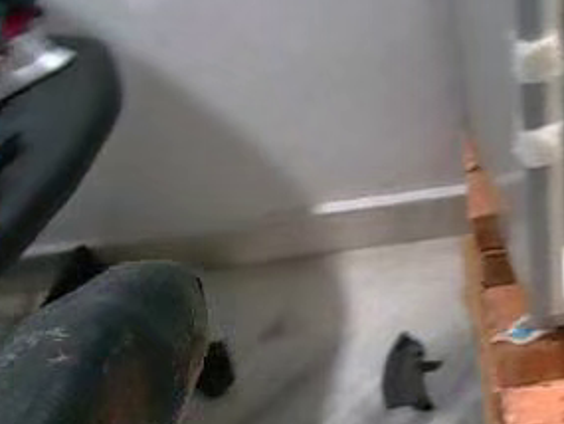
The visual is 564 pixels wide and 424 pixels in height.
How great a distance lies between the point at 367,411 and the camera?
103.6 cm

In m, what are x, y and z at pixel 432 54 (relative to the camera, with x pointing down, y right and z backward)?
(-0.212, 0.202, -1.083)

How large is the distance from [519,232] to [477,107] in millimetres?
221

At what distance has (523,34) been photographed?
59.4cm

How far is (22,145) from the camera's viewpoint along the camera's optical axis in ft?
2.682

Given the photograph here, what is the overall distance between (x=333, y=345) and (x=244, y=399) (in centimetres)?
14.5

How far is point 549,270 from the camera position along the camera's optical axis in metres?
0.750

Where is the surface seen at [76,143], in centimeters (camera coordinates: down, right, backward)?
(-6.7, -20.5, -85.1)

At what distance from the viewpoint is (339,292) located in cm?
122.2

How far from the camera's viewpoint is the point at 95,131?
87.7 cm

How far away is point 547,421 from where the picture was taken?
31.78 inches

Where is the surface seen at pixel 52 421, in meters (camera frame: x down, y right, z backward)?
(0.017, -0.018, -0.065)

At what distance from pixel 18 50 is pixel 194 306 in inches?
33.24

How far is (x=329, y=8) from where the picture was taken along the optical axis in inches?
41.72

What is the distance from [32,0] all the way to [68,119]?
14.1 cm

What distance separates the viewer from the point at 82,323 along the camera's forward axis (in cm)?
7.7

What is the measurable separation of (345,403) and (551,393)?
1.023 feet
